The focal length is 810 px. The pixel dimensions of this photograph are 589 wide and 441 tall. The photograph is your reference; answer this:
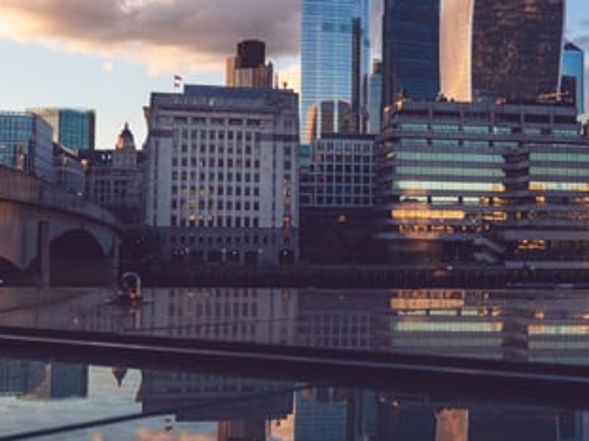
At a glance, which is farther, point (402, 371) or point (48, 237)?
point (48, 237)

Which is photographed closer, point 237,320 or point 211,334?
point 211,334

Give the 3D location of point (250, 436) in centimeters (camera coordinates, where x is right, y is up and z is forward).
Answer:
(-49, -257, 980)

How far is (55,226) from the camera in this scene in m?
68.2

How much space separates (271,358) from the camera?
15.2 meters

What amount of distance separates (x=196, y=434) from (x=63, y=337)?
9977 millimetres

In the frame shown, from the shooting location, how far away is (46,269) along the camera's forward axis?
6840 centimetres

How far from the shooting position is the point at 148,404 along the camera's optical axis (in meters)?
12.1

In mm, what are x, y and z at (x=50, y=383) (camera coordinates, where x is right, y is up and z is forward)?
(-3941, -2712, 14313)

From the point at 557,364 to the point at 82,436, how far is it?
22.4 ft

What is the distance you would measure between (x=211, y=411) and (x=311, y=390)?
6.43 feet

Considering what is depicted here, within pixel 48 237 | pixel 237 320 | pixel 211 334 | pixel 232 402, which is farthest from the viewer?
pixel 48 237

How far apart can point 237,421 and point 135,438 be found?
1329 mm

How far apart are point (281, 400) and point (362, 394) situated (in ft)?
4.00

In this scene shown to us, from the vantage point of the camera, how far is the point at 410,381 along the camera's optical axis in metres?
13.0

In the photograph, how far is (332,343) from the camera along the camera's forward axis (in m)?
15.6

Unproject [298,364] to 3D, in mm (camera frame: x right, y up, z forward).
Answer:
(92, -2580, 14673)

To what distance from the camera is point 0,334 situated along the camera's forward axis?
20.8 metres

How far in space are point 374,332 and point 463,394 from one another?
6.47m

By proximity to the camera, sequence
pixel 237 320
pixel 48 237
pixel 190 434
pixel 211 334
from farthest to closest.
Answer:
pixel 48 237 → pixel 237 320 → pixel 211 334 → pixel 190 434

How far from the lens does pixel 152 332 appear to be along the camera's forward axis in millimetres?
18876

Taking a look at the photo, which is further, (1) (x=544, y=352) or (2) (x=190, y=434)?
(1) (x=544, y=352)

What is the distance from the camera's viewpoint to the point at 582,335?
16.8m
